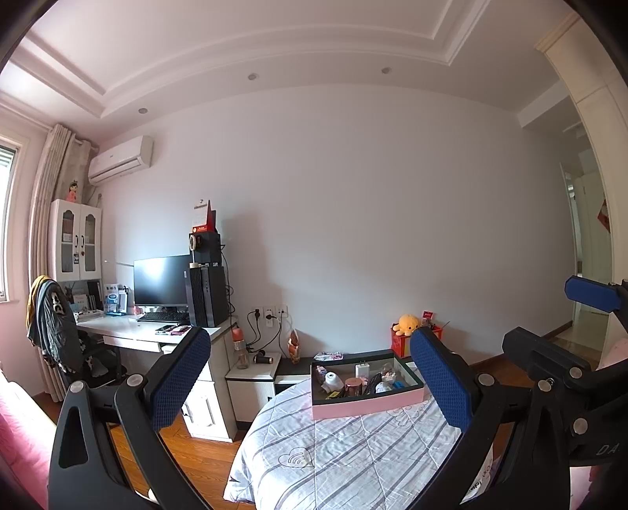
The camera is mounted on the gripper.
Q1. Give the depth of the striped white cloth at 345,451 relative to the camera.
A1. 0.4 m

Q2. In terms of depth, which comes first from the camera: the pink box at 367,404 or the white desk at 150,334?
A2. the pink box

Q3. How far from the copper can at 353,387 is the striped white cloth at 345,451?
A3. 0.2 m

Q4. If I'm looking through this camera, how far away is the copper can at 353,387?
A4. 0.6 m

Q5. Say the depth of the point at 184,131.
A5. 1.8 m

